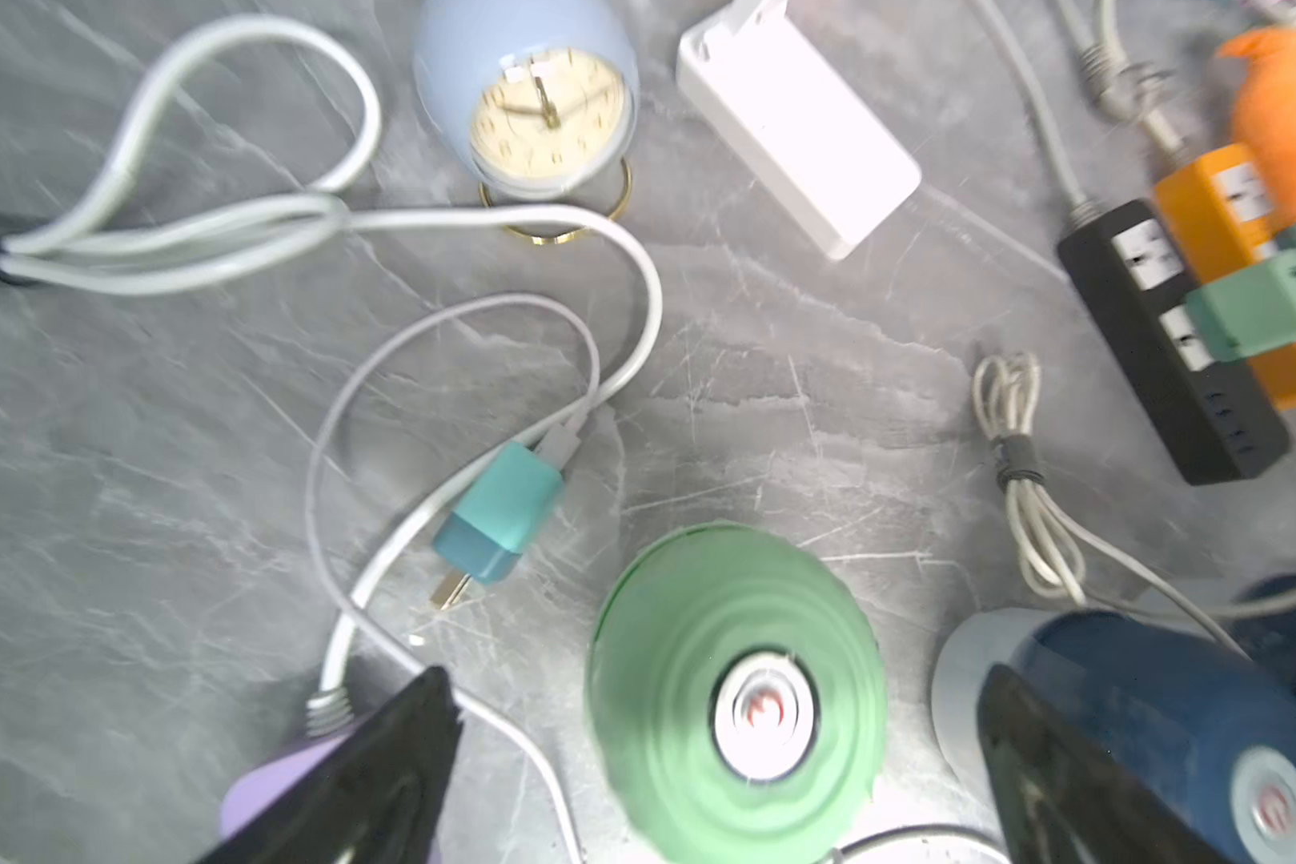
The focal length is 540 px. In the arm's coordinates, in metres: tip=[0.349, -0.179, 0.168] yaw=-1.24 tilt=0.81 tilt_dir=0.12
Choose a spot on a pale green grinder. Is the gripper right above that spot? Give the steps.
Pale green grinder: pixel (736, 703)
Where the gripper would land: (693, 660)
Offset right in the image ≈ 0.011 m
Offset up in the image ≈ -0.009 m
Image right, in the arm's axes = (cos(yaw), sin(yaw)) = (cos(-1.24), sin(-1.24)) = (0.325, -0.946)
Image up, in the arm's axes = (-sin(yaw), cos(yaw)) = (0.946, 0.325)
Move = offset right × image right + offset up × image up = 0.011 × (0.325, -0.946) + (-0.009) × (0.946, 0.325) = (-0.005, -0.013) m
Target = tip + move = (0.349, -0.179) + (-0.005, -0.013) = (0.344, -0.192) m
Length of the move = √((-0.005)² + (-0.013)²) = 0.014 m
Lined up (within 0.02 m)? 0.014 < 0.02, so yes
